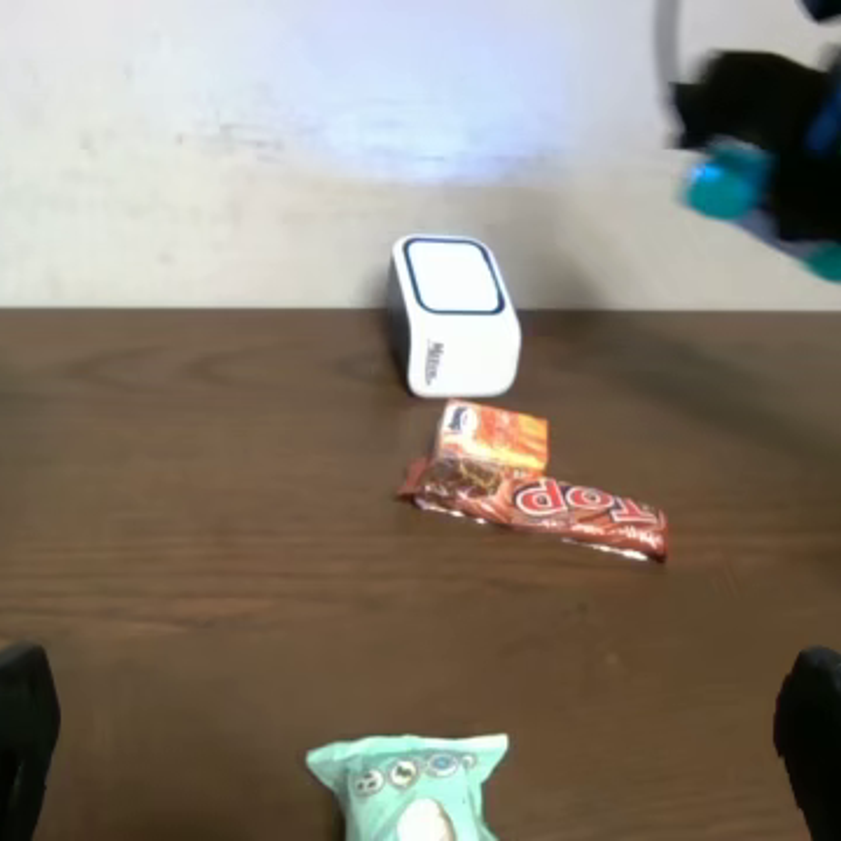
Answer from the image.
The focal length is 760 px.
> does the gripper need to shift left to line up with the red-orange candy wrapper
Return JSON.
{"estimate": false}
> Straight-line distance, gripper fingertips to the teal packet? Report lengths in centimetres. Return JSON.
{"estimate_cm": 23.4}
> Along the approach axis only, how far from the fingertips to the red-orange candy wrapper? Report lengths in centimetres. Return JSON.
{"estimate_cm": 33.7}
